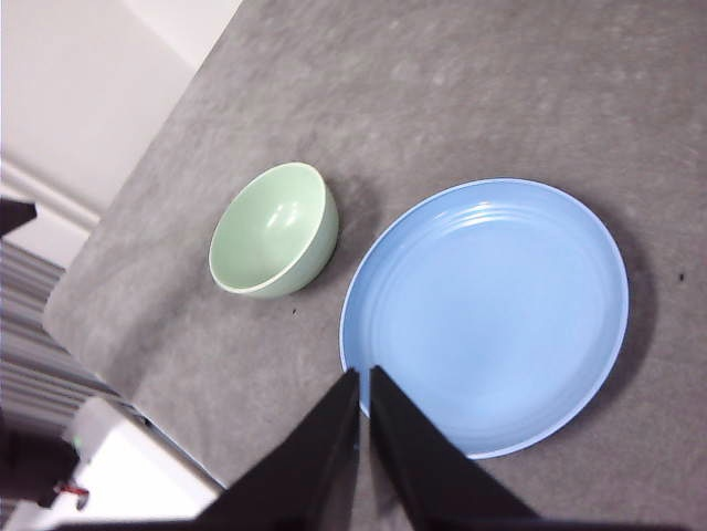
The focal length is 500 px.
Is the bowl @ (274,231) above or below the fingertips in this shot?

In the shot, the bowl @ (274,231) is above the fingertips.

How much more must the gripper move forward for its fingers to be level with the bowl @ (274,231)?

Around 40.0 centimeters to go.

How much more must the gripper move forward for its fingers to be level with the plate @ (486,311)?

Around 20.5 centimeters to go.

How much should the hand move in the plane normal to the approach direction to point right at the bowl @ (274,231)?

Aligning the claw with the bowl @ (274,231) in the gripper's own frame takes 9.3 centimeters to the left and 8.7 centimeters down.

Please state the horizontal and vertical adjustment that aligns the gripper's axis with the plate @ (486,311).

Move the gripper 8.6 centimeters to the right and 8.3 centimeters down.

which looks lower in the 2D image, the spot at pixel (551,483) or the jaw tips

In the 2D image, the spot at pixel (551,483) appears lower than the jaw tips.

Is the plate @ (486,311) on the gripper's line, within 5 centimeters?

No

